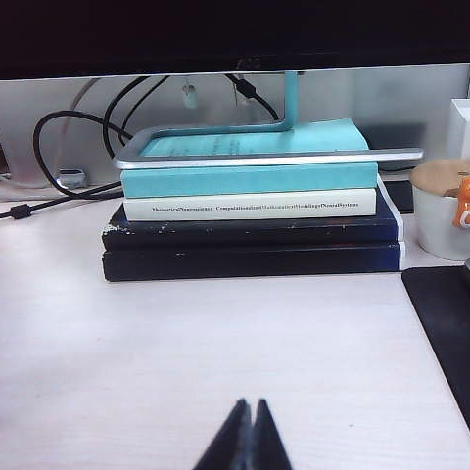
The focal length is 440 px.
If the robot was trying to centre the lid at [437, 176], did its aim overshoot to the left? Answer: yes
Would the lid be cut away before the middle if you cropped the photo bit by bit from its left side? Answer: no
